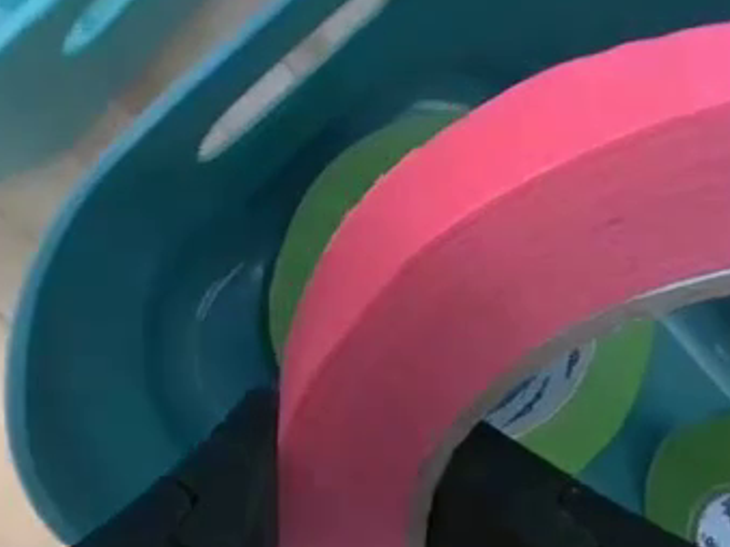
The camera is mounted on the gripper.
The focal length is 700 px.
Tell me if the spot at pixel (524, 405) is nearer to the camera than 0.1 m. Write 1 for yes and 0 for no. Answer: 0
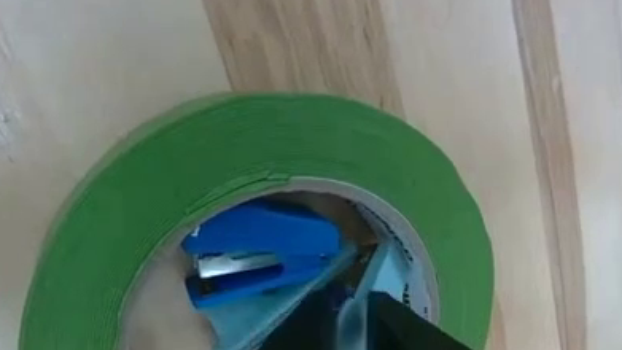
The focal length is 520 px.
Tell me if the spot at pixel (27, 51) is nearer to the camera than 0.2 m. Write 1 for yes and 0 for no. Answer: 1
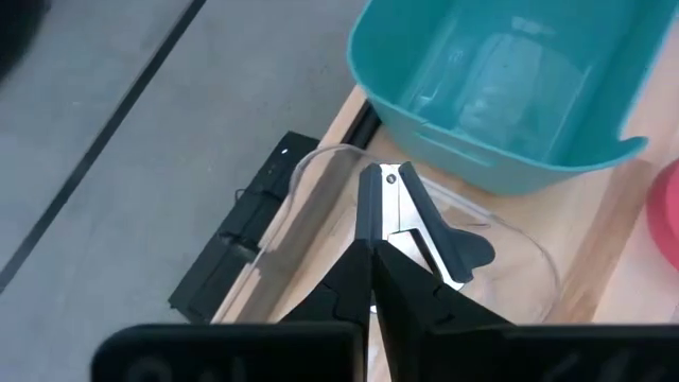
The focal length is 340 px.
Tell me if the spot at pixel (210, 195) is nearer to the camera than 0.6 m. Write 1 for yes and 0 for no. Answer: 0
